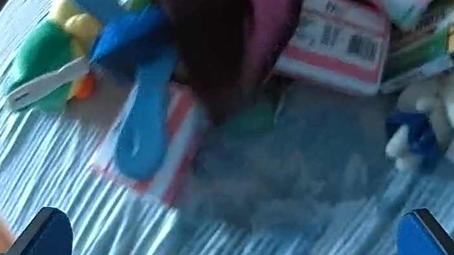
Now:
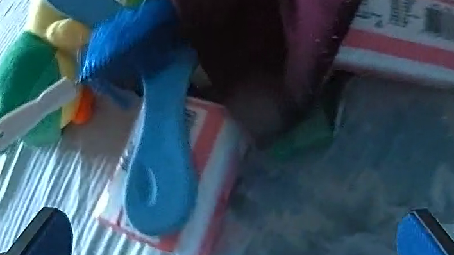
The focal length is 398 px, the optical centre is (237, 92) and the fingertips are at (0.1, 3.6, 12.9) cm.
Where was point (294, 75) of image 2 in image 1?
[246, 75]
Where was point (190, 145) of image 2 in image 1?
[166, 118]
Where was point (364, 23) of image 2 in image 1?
[301, 42]
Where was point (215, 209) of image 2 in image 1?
[179, 166]
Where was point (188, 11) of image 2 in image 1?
[178, 20]
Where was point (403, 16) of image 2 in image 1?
[331, 39]
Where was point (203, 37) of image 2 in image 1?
[186, 40]
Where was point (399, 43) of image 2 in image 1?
[327, 59]
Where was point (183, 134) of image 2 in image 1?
[162, 110]
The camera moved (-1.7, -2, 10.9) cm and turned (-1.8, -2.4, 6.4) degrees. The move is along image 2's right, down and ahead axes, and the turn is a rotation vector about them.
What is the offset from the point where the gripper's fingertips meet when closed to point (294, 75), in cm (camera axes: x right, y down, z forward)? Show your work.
In image 1: (246, 75)
Lens distortion: small
Corrected for the turn = (246, 75) rotated by (1.8, 2.4, -6.4) degrees = (260, 61)
Parallax in x = 260 - 294 = -34 px
Pixels from centre = 260 - 237 = 23 px
Depth = (focal length * move right - pixels from centre * move ahead) / parallax = (398 * (-1.7) - 23 * 10.9) / (-34) = (-676.6 - 250.7) / (-34) = -927.3 / (-34) = 27.3 cm
Right of the camera = (x - centre x) * depth / focal length = (294 - 237) * 27.3 / 398 = 3.9 cm
Down from the camera = (y - centre y) * depth / focal length = (75 - 92) * 27.3 / 398 = -1.2 cm
Offset = (right, down, depth) - fingertips = (3.9, -1.2, 27.3) - (0.1, 3.6, 12.9) = (3.8, -4.8, 14.4) cm
Between the fingers? no
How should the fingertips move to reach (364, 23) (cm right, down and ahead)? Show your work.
In image 1: (301, 42)
Lens distortion: too large to triangulate
Depth ≈ 26.2 cm
Right of the camera ≈ 8.8 cm
Down from the camera ≈ -4.8 cm
Offset = (right, down, depth) - fingertips = (8.8, -4.8, 26.2) - (0.1, 3.6, 12.9) = (8.7, -8.4, 13.3) cm
Between the fingers? no
